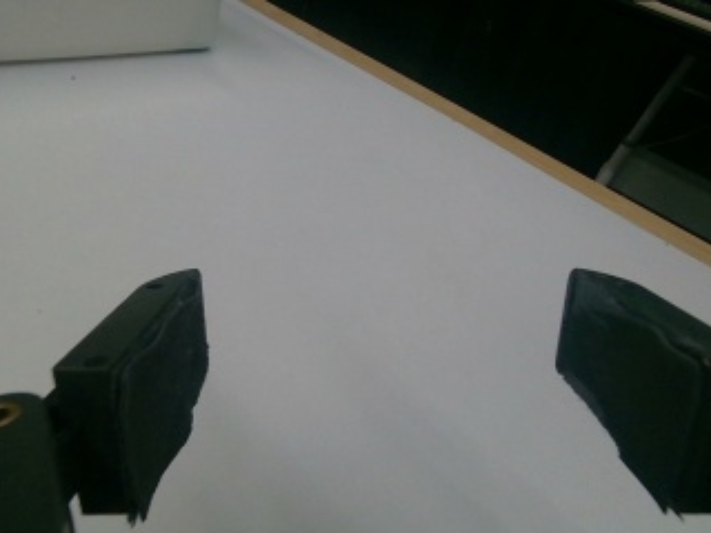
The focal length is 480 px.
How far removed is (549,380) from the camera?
226 millimetres

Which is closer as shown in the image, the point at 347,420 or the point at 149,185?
the point at 347,420

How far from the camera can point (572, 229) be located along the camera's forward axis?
13.52 inches

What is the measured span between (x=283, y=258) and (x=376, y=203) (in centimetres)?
8.7

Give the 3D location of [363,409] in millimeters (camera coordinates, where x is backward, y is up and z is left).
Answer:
(-185, -55, -3)

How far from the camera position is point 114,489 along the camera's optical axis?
0.064m

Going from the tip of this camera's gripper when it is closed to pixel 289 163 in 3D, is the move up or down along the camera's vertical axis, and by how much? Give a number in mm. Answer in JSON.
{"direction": "up", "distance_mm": 72}

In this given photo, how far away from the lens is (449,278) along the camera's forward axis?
0.263 meters

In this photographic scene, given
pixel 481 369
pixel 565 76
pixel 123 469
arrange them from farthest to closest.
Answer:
1. pixel 565 76
2. pixel 481 369
3. pixel 123 469

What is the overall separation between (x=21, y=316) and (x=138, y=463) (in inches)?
5.58

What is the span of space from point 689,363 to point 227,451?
0.443 ft

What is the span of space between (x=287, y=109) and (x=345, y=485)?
0.924ft

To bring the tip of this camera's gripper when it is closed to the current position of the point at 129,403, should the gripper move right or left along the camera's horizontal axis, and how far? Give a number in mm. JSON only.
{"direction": "left", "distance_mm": 35}

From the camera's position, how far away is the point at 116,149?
0.871 ft

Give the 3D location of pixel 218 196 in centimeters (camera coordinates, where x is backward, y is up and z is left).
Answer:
(-26.0, 3.8, 7.4)

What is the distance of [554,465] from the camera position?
192 mm

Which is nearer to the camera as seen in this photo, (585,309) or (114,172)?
(585,309)

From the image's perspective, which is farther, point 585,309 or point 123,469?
point 585,309

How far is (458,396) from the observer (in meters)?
0.204

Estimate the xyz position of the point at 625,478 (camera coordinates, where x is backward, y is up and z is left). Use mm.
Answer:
(-197, -85, -108)

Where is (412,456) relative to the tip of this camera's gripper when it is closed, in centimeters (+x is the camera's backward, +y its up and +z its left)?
(-6.4, -6.3, -1.6)

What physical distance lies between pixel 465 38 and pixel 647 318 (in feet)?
5.002

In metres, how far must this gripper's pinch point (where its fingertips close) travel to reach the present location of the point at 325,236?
0.150

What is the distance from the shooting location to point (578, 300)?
93 millimetres

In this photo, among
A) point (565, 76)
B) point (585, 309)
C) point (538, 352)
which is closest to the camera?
point (585, 309)

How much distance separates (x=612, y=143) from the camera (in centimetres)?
158.8

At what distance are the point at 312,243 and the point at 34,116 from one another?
17.6cm
